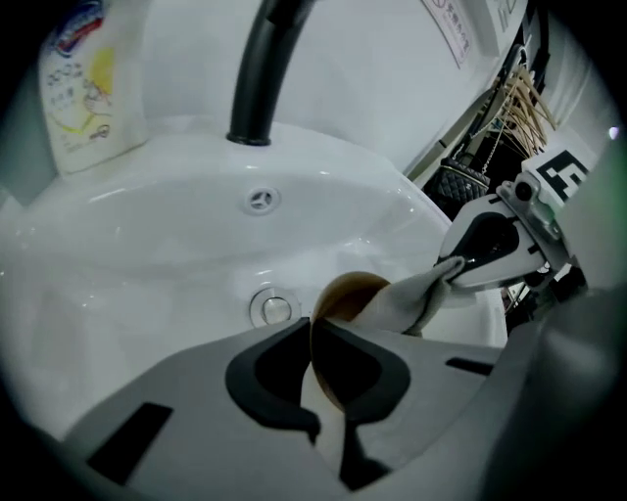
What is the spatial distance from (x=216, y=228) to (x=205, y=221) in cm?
1.2

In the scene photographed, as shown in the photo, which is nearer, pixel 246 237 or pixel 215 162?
pixel 215 162

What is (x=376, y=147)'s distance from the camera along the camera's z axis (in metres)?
0.28

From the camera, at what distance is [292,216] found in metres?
0.15

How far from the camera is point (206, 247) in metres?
0.12

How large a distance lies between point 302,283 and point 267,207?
0.11 meters

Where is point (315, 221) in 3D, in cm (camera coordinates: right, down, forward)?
(0.5, -3.2, 17.9)

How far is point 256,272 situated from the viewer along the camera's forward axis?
169 mm

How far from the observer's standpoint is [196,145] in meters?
0.09

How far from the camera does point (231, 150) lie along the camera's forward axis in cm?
10.4

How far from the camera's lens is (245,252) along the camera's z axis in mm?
151

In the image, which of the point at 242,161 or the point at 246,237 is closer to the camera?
the point at 242,161

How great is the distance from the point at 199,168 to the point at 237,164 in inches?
1.10

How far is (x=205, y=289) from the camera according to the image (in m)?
0.13

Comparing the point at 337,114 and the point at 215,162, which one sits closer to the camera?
the point at 215,162

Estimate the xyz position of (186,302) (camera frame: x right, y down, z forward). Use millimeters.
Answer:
(-128, 57, 120)

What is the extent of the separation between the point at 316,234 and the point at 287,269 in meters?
0.06
